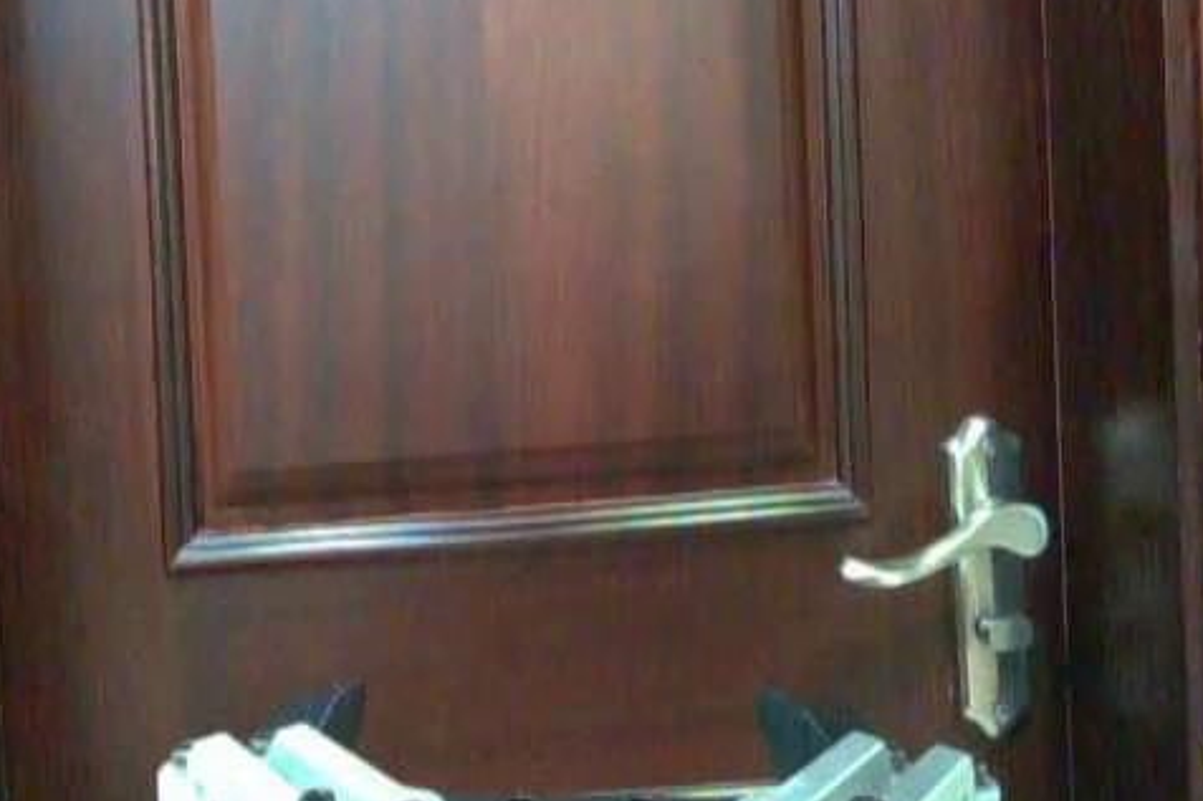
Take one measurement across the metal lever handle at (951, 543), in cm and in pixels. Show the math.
Real size ≈ 11.5 cm
Edge pixels: (839, 570), (1046, 522)
Apparent size = √((1046 − 839)² + (570 − 522)²) = 212 px
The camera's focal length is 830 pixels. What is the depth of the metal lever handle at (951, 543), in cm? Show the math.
Depth = focal length × real size ÷ apparent size = 830 × 11.5 ÷ 212 = 45.0 cm
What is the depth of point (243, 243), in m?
0.521
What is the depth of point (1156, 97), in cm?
41.4
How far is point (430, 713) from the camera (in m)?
0.517
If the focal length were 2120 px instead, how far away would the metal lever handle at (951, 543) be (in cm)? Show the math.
Depth = focal length × real size ÷ apparent size = 2120 × 11.5 ÷ 212 = 115.0 cm
